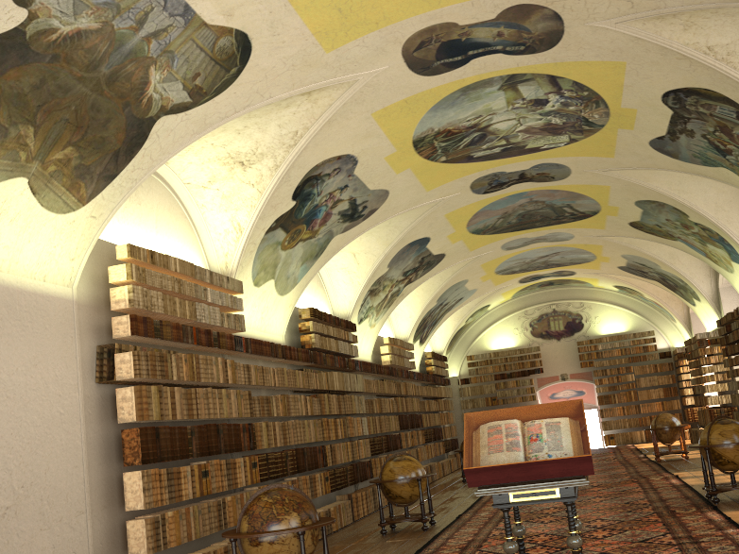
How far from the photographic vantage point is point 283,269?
17252mm

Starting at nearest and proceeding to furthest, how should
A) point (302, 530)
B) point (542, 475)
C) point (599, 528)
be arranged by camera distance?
point (542, 475)
point (302, 530)
point (599, 528)

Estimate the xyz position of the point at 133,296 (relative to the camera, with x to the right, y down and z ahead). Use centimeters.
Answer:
(-315, 27, 1124)

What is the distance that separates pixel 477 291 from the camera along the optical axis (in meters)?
33.7

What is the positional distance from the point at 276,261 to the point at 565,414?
9.31 metres

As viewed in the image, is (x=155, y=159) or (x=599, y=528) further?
(x=599, y=528)

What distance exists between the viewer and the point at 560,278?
36522 mm

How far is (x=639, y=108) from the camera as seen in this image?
15219mm

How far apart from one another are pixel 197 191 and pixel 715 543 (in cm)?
974

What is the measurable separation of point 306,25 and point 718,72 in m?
6.41

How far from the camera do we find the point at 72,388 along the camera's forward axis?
10.5 m

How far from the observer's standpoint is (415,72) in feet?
43.8

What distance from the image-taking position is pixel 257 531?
8973mm

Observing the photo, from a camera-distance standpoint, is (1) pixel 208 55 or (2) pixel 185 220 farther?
(2) pixel 185 220

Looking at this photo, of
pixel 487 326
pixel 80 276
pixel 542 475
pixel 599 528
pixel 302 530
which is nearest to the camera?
pixel 542 475

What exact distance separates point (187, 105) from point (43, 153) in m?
2.17

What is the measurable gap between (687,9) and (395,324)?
2005 centimetres

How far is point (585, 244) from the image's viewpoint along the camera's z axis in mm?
28753

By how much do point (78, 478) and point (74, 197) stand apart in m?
3.46

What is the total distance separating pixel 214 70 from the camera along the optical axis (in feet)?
35.7

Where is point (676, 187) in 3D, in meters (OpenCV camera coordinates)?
(7.32, -2.14, 19.95)

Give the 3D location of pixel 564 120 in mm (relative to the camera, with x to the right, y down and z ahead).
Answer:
(3807, -3057, 16365)
